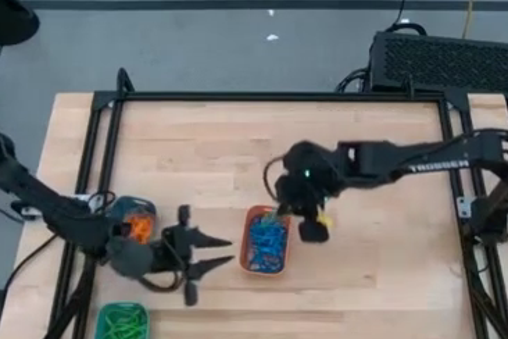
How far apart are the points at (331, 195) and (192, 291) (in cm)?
30.0
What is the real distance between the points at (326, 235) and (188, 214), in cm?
26.3
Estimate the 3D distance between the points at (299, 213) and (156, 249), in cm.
27.4
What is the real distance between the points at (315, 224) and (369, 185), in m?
0.146
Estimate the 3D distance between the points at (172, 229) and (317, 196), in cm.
26.7
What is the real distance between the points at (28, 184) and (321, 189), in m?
0.491
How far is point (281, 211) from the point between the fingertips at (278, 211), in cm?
2.0
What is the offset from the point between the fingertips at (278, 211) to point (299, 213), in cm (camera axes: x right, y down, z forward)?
3.9, -0.5, -6.9
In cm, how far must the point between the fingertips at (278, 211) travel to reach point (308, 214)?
9.5
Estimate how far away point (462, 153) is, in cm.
67.5
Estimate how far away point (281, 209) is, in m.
0.907
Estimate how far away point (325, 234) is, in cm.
83.4
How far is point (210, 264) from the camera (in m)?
0.813
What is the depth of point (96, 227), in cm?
76.6
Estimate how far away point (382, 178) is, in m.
0.745
